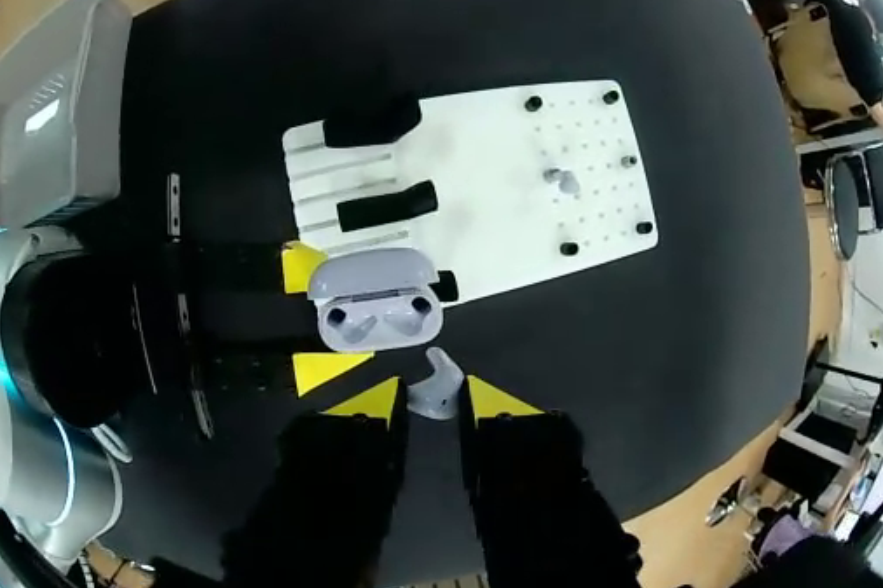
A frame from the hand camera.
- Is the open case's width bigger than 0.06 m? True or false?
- False
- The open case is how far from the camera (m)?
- 0.140 m
